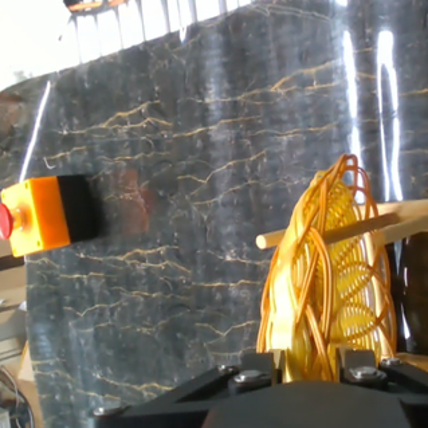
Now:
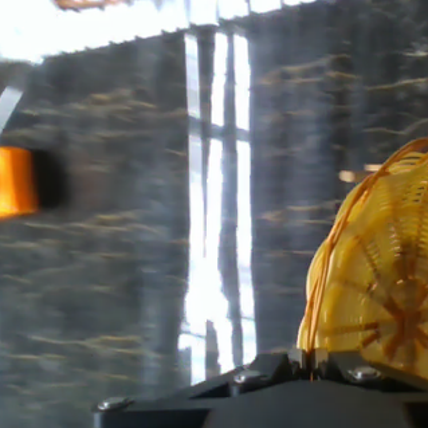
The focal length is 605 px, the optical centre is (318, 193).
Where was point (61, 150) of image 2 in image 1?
[95, 176]
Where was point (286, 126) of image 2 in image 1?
[307, 147]
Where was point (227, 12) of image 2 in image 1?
[231, 4]
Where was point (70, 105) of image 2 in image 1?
[95, 124]
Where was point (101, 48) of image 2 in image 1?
[114, 57]
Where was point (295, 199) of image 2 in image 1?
hidden
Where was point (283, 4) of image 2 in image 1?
out of view
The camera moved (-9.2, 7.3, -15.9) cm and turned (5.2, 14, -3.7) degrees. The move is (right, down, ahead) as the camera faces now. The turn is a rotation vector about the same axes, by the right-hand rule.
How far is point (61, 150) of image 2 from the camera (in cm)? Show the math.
Match in image 1: (95, 176)
Lens distortion: small
Without the rotation = (95, 176) rotated by (-5.2, -14, 3.7) degrees = (-94, 211)
Shift in x = -94 - 61 = -155 px
Pixels from centre = -94 - 318 = -412 px
Depth = (focal length × move right - pixels from centre × move ahead) / shift = (605 × (-9.2) - (-412) × (-15.9)) / (-155) = (-5566 - 6550.8) / (-155) = -12116.8 / (-155) = 78.2 cm
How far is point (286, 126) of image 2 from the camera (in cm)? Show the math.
Match in image 1: (307, 147)
Lens distortion: small
Without the rotation = (307, 147) rotated by (-5.2, -14, 3.7) degrees = (157, 196)
Shift in x = 157 - 286 = -129 px
Pixels from centre = 157 - 318 = -161 px
Depth = (focal length × move right - pixels from centre × move ahead) / shift = (605 × (-9.2) - (-161) × (-15.9)) / (-129) = (-5566 - 2559.9) / (-129) = -8125.9 / (-129) = 63.0 cm
